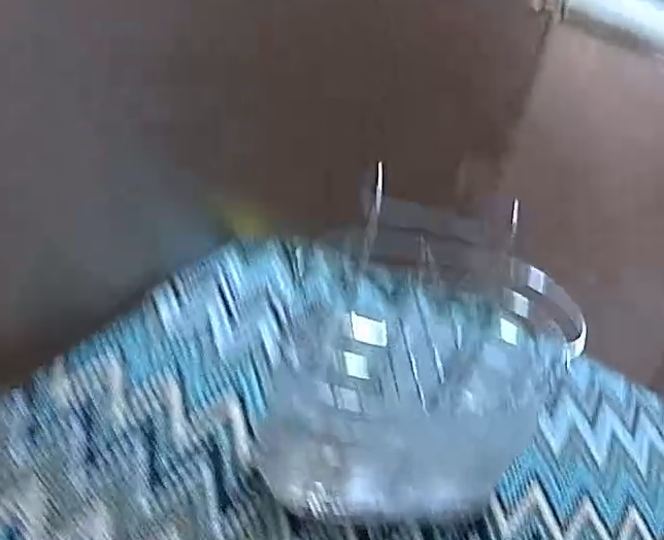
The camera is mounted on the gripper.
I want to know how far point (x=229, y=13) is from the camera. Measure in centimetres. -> About 43.0 centimetres.
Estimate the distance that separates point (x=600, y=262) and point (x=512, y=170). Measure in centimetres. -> About 23.8 centimetres, straight-line.
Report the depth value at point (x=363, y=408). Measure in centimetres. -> Depth: 28.7 centimetres.
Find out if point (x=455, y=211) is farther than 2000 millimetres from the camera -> No
